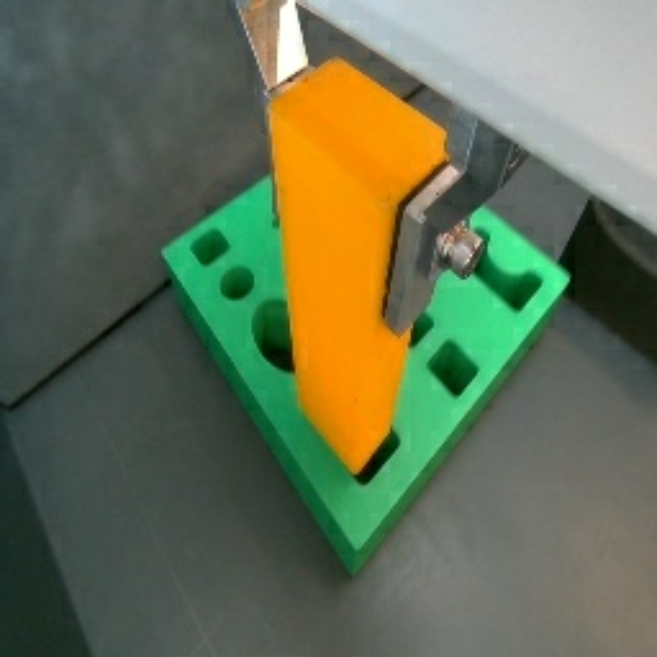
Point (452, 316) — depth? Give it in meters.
It's about 0.292 meters away.

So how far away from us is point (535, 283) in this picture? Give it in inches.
Approximately 12.4 inches.

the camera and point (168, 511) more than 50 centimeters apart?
no

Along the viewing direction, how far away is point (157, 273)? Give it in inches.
The depth is 14.5 inches.

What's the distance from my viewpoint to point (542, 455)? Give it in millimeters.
Its depth is about 295 millimeters.

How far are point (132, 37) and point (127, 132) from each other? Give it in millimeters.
Roughly 61 millimeters in a straight line.

